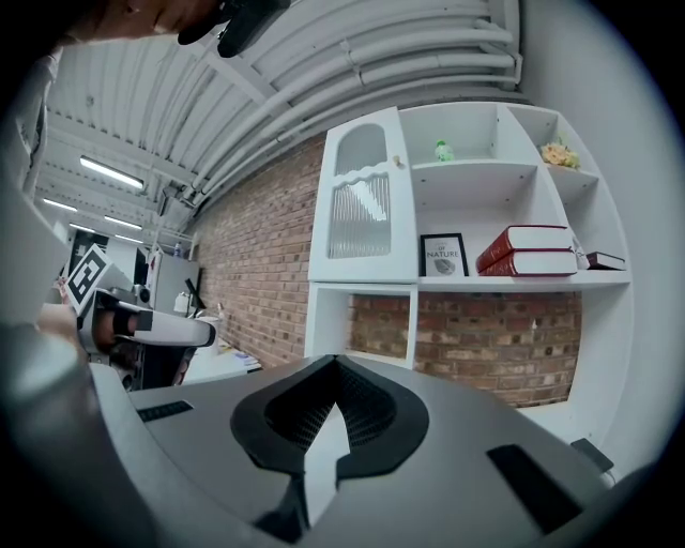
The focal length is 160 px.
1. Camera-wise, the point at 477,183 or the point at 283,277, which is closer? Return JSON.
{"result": "point at 477,183"}
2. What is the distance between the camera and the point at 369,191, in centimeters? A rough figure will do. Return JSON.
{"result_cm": 43}
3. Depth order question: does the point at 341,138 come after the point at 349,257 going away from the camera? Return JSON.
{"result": true}
